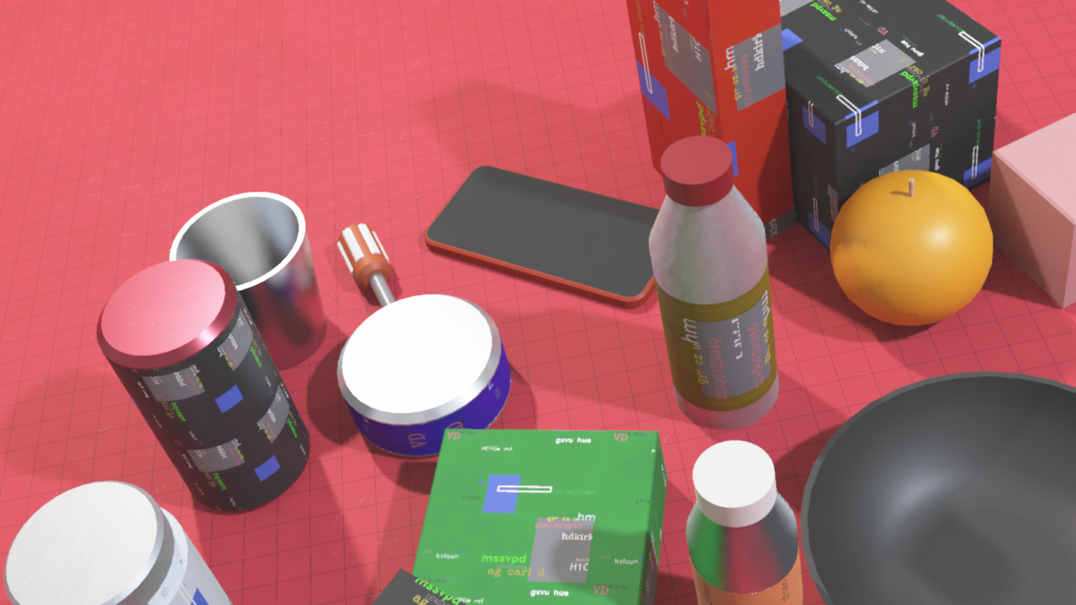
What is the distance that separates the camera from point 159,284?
65.3 centimetres

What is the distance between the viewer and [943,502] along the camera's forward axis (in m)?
0.637

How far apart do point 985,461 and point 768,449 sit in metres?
0.099

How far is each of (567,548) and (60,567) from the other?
0.210 m

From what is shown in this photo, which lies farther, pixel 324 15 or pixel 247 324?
pixel 324 15

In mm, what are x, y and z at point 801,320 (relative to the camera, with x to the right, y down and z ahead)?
(135, 9, 728)

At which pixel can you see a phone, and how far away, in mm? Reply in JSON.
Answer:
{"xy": [549, 234], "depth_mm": 792}

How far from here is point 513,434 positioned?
0.664 metres

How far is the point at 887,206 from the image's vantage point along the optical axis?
674mm

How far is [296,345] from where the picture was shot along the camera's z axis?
29.88 inches

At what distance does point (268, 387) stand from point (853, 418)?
0.272 m

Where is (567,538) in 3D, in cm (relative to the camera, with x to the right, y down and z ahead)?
(1.3, 10.3, 62.0)

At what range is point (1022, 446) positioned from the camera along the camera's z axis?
635 mm

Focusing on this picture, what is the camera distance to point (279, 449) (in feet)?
2.273

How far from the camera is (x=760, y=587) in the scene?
0.544 m

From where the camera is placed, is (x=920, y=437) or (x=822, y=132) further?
(x=822, y=132)

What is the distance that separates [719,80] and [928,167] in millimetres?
134

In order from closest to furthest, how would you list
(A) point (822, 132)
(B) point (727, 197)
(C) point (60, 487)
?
1. (B) point (727, 197)
2. (A) point (822, 132)
3. (C) point (60, 487)
